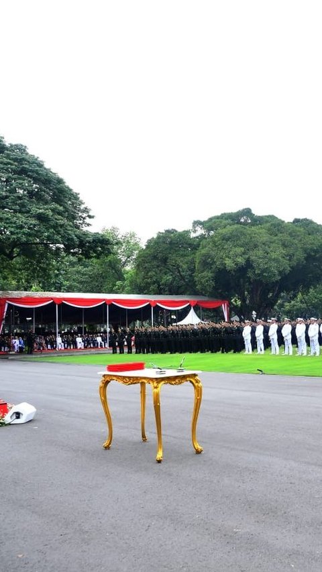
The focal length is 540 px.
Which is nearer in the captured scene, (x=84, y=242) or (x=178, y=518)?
(x=178, y=518)

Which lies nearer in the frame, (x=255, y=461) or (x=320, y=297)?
(x=255, y=461)

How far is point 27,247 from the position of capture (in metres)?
33.2

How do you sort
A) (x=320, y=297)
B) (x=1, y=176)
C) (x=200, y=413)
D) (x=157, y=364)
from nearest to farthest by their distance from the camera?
(x=200, y=413) → (x=157, y=364) → (x=1, y=176) → (x=320, y=297)

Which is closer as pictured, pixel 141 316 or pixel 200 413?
pixel 200 413

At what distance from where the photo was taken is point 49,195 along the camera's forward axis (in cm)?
3294

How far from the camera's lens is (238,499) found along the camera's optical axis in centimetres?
461

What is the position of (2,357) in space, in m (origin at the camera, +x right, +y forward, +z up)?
(-9.59, 32.84, -4.30)

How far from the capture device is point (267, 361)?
20594 millimetres

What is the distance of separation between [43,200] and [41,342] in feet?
35.6

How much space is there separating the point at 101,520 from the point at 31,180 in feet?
97.5

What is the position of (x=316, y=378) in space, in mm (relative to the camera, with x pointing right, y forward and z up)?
(4207, 14648, -2497)

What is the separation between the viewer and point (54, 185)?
32938 mm

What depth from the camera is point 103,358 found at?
2775cm

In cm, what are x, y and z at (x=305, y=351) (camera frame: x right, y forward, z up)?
(614, 2308, -277)

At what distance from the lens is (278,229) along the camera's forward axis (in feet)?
153

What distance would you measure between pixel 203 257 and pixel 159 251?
5.68 metres

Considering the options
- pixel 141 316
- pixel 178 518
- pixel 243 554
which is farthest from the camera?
pixel 141 316

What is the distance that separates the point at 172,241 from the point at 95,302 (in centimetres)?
1447

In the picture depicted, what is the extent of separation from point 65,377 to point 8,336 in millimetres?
21769

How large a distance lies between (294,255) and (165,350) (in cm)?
1840

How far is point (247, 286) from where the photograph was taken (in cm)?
4700

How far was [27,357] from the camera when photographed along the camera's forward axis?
105 feet
